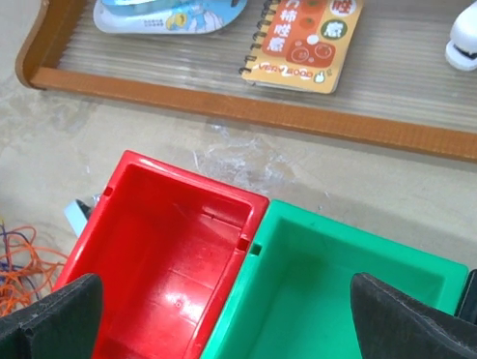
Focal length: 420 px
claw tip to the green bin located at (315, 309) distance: 7 inches
